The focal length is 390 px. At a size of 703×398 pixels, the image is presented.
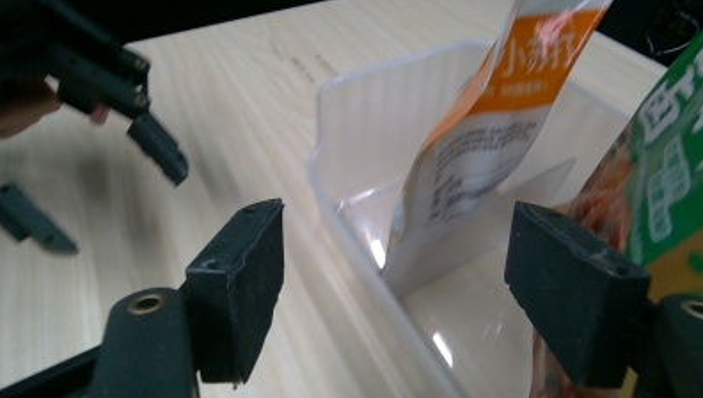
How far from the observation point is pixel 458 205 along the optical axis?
18.3 centimetres

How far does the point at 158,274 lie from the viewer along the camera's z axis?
0.784ft

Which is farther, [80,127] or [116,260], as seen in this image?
[80,127]

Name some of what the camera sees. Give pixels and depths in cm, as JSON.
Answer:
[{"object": "green printed packet", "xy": [684, 187], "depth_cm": 11.0}, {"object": "orange-and-white pouch", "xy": [487, 134], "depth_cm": 15.5}, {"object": "tub", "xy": [373, 242], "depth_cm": 25.0}]

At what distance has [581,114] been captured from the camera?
20.7 centimetres

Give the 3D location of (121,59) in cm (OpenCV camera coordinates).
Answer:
(-12.1, -7.4, 20.4)

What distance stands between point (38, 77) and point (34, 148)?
0.517ft

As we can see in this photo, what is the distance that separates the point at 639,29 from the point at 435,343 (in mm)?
1263

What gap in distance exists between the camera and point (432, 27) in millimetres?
439

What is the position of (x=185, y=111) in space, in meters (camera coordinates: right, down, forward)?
(-0.146, -0.077, 0.340)

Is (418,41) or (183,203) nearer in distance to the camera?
(183,203)

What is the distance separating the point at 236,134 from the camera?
1.052ft

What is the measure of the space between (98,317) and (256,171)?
135 mm

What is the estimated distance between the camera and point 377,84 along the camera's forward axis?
0.221m

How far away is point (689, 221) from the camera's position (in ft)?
0.338

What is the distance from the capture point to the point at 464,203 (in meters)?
0.184

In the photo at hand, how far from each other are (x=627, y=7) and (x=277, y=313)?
1307 millimetres

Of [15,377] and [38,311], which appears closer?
[15,377]
